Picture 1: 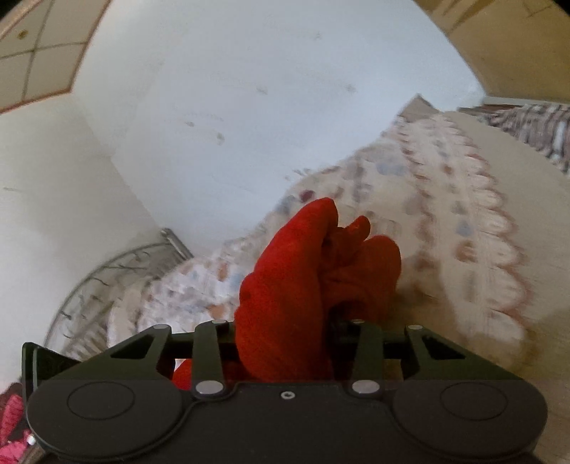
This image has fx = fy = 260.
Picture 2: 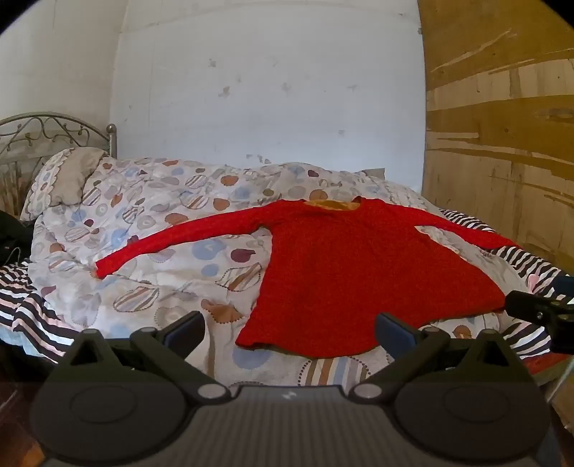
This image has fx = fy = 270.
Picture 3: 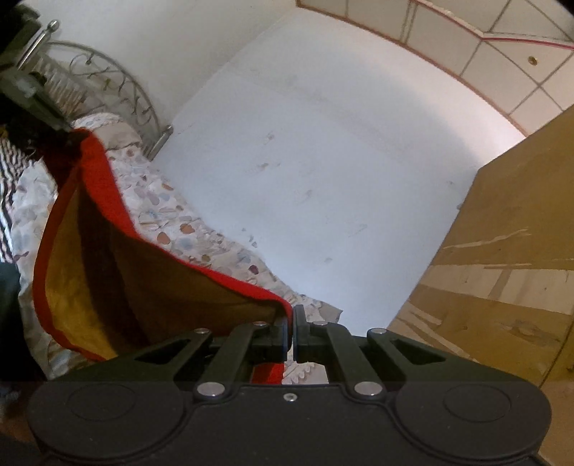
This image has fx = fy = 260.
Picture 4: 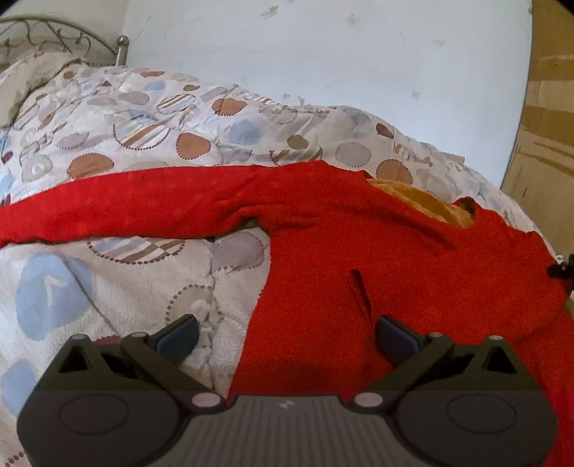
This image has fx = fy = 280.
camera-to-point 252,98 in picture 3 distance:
1.95 m
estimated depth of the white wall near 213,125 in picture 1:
1.46 m
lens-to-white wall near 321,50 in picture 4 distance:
1.10 m
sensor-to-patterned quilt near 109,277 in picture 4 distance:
0.14 m
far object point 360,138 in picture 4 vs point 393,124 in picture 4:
point 393,124 in picture 4
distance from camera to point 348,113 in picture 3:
1.85 m
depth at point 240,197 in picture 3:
1.89 m
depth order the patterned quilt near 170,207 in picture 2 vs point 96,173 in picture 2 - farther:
point 96,173 in picture 2
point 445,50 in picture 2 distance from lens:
1.05 m
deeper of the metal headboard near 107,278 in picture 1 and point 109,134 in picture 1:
point 109,134 in picture 1
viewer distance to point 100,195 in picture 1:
1.69 m
